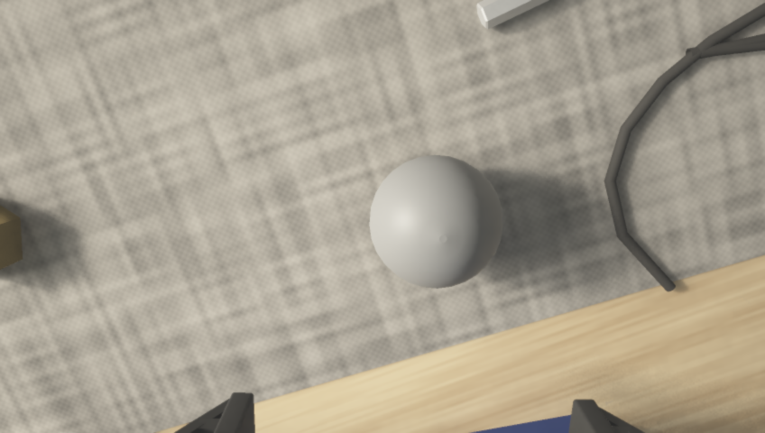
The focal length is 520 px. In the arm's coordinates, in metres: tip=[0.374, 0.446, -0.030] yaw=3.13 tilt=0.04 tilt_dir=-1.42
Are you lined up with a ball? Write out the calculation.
Ball: pixel (436, 221)
Spot straight below the gripper: (402, 310)
Offset right in the picture ~ 0.007 m
Offset up in the picture ~ 0.041 m
Picture right, in the arm's axes = (cos(yaw), sin(yaw)) = (cos(3.13), sin(3.13)) = (-1.000, 0.012)
Picture up, in the arm's axes = (-sin(yaw), cos(yaw)) = (-0.012, -1.000)
Move = offset right * picture right + offset up * picture up = 0.007 * (-1.000, 0.012) + 0.041 * (-0.012, -1.000) = (-0.007, -0.041) m
Goal = tip + move = (0.374, 0.446) + (-0.007, -0.041) = (0.367, 0.405) m
Distance to move = sqrt((-0.007)**2 + (-0.041)**2) = 0.042 m
Lined up (within 0.02 m)? 0.042 >= 0.02, so no
